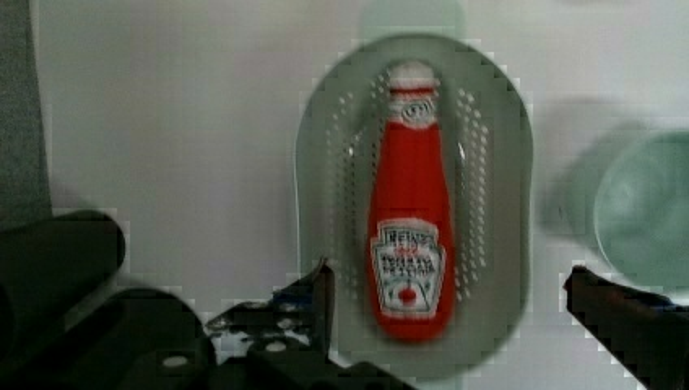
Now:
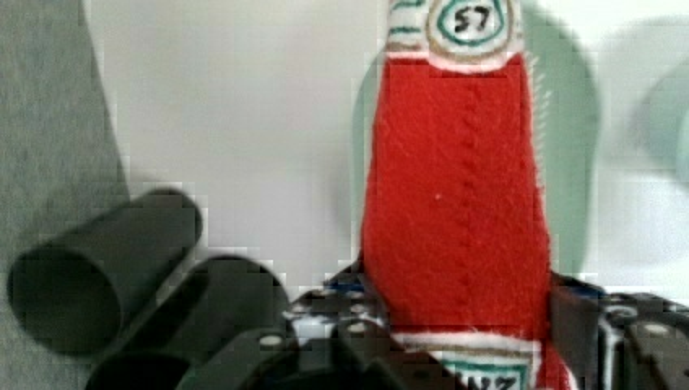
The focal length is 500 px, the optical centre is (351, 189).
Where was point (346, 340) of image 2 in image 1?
on the gripper
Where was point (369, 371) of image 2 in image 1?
on the gripper
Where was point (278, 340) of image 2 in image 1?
on the gripper
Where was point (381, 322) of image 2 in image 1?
on the gripper
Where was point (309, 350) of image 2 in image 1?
on the gripper
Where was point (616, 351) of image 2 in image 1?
on the gripper
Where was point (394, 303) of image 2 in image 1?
moved
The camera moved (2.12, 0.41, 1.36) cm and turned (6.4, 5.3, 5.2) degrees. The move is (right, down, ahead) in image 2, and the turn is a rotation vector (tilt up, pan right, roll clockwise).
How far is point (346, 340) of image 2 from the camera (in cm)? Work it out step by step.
Same point in image 1: it moves with the camera, so can't triangulate
Depth: about 10.4 cm
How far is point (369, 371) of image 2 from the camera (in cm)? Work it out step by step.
Same point in image 1: it moves with the camera, so can't triangulate
Depth: about 8.8 cm
